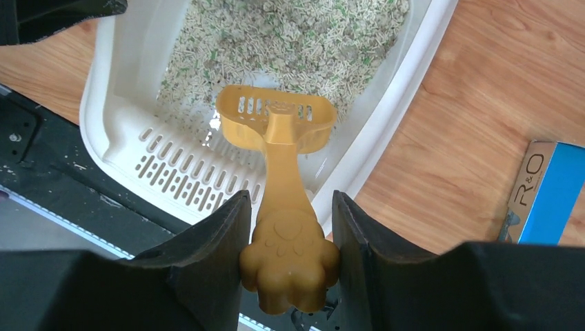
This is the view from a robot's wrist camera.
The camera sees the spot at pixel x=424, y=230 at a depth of 37.7 cm.
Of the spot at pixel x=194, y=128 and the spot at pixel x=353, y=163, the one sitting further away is the spot at pixel x=194, y=128.
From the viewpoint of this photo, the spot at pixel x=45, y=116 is 37.3 cm away.
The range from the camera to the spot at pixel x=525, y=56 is 34.3 cm.
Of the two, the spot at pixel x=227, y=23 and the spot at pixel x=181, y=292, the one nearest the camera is the spot at pixel x=181, y=292.
